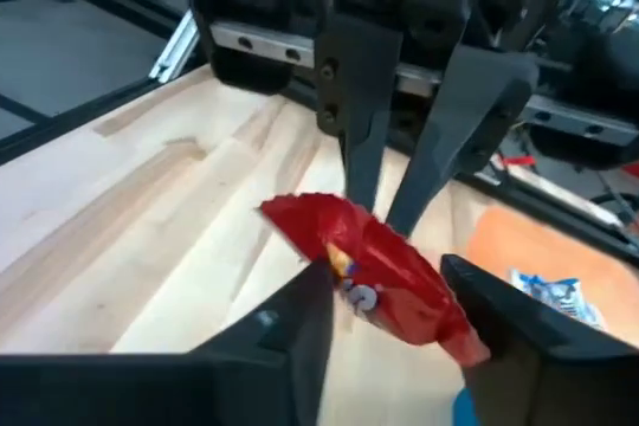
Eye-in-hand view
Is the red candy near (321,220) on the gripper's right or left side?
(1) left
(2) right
1
